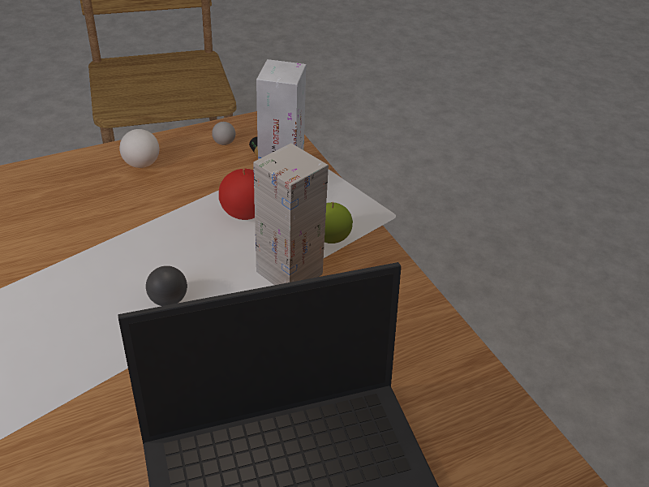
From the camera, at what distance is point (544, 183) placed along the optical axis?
9.344 ft

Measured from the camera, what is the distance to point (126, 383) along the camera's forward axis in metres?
0.923

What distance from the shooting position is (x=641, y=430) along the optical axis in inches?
77.96

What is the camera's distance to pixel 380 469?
2.722 feet

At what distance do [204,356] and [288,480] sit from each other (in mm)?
167

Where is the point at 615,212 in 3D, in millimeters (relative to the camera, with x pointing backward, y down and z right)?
(-2723, -116, 1082)

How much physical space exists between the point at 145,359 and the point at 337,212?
43.0 cm

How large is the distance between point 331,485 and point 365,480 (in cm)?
3.9

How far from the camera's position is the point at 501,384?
0.947 m

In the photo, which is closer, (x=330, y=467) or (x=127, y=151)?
(x=330, y=467)

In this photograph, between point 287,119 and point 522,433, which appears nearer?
point 522,433

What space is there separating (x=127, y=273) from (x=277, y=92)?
351mm

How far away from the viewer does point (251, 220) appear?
46.51 inches

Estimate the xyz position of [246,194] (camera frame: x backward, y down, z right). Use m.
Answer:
(-1.129, -0.076, -0.121)

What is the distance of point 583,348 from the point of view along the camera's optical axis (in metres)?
2.198

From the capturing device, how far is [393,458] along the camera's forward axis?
84.2 cm

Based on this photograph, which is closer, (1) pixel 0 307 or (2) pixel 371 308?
(2) pixel 371 308
